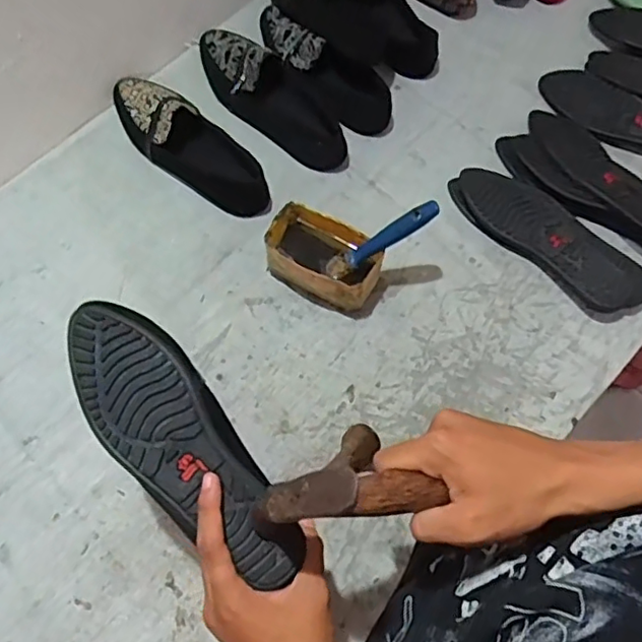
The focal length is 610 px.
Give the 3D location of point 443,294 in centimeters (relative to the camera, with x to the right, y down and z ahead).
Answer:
(14.3, -3.1, 71.0)

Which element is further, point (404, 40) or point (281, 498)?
point (404, 40)

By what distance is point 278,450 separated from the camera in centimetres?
63.8

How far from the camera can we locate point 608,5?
88.7cm

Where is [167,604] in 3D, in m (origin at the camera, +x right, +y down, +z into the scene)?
(-0.146, 0.269, 0.577)

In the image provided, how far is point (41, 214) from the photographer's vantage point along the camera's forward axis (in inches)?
28.91

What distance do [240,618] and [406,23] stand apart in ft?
2.48

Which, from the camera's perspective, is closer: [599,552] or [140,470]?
[599,552]

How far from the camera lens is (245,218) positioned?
0.74 m

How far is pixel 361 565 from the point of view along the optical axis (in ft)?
1.94

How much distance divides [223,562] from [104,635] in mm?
242

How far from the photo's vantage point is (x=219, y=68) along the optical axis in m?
0.80

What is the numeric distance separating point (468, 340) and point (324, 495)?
411 millimetres

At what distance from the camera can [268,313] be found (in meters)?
0.70

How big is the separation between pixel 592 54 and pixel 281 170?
471 mm

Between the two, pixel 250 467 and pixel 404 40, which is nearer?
pixel 250 467

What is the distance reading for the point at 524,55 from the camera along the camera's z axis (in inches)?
33.99

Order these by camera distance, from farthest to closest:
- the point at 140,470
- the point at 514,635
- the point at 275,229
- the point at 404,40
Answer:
the point at 404,40 → the point at 275,229 → the point at 140,470 → the point at 514,635

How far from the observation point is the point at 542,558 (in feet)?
1.18

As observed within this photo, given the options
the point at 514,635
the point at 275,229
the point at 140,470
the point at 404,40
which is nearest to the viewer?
the point at 514,635

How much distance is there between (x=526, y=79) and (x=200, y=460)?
69.9 cm

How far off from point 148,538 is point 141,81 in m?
0.55

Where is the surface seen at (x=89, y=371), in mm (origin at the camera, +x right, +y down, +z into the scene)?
(-169, 37, 444)
